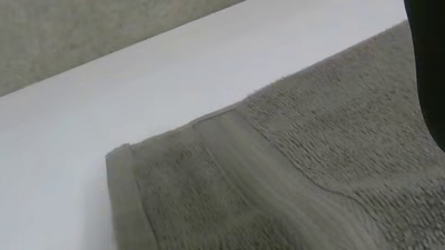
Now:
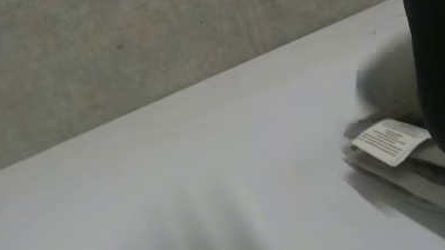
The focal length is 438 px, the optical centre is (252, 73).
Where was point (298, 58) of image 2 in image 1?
[284, 3]
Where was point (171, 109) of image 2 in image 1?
[151, 51]
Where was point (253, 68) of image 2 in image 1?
[236, 12]
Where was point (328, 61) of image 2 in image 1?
[315, 6]
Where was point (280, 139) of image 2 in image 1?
[263, 78]
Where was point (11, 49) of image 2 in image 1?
out of view
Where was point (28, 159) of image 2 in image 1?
out of view
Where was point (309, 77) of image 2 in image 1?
[295, 20]
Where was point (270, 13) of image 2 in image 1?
out of view
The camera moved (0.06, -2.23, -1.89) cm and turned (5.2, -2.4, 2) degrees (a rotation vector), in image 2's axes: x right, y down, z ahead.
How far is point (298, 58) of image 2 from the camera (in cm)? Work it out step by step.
Same point in image 1: (284, 3)
Lens distortion: small
Without the rotation = (284, 3) rotated by (-5.2, 2.4, -2) degrees = (300, 42)
Shift in y = 42 - 58 = -16 px
Pixels from centre = 42 - 73 = -31 px
Depth = (focal length · move down - pixels from centre · move ahead) / shift = (438 · (-2.23) - (-31) · (-1.89)) / (-16) = (-976.74 - 58.59) / (-16) = -1035.33 / (-16) = 64.7 cm
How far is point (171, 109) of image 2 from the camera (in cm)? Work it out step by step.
Same point in image 1: (151, 51)
Lens distortion: small
Without the rotation = (151, 51) rotated by (-5.2, 2.4, -2) degrees = (170, 94)
Shift in y = 94 - 109 = -15 px
Pixels from centre = 94 - 73 = 21 px
Depth = (focal length · move down - pixels from centre · move ahead) / shift = (438 · (-2.23) - 21 · (-1.89)) / (-15) = (-976.74 - (-39.69)) / (-15) = -937.05 / (-15) = 62.5 cm
